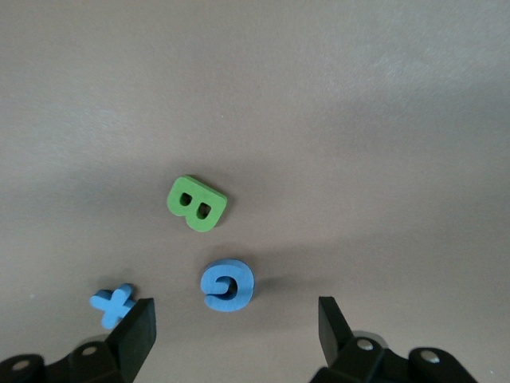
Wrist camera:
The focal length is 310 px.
What's the distance from my viewpoint to the small green letter at [192, 199]?
Answer: Maybe 6.8 inches.
Tell me the width of the small green letter at [192, 199] in the real world.
Answer: The small green letter at [192, 199]: about 1.2 inches.
